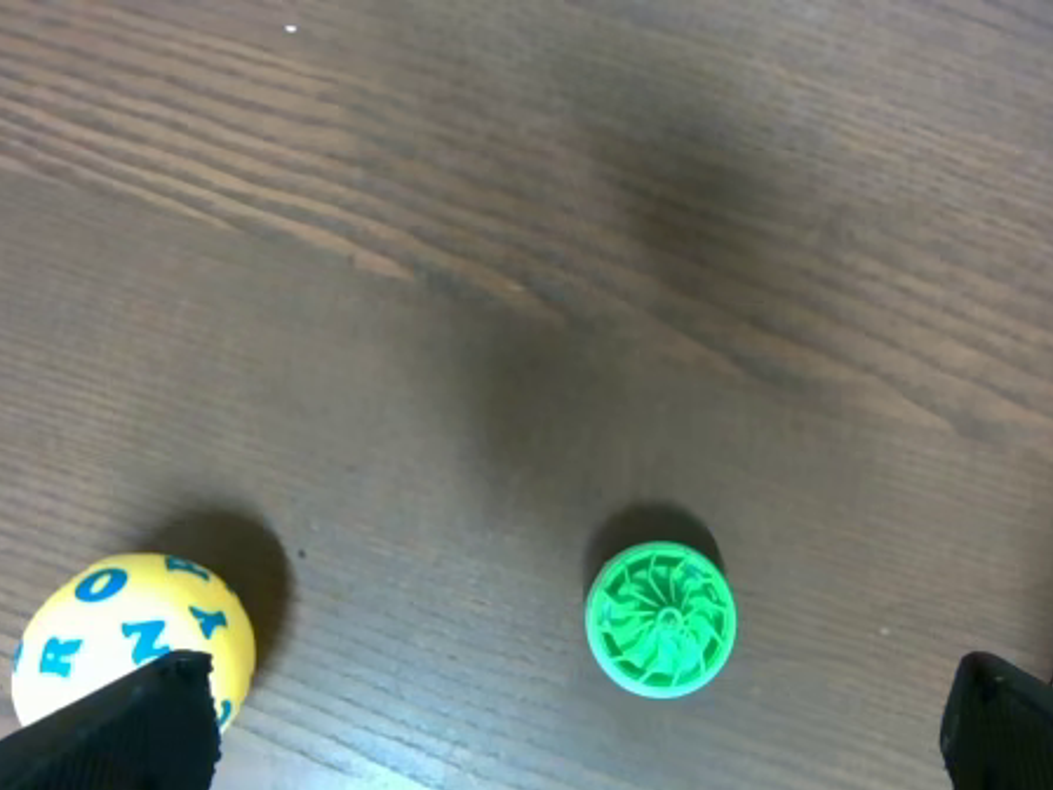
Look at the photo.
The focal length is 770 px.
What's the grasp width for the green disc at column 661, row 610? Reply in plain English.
I'd estimate 5.0cm.
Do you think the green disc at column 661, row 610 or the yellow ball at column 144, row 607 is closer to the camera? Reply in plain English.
I'd say the yellow ball.
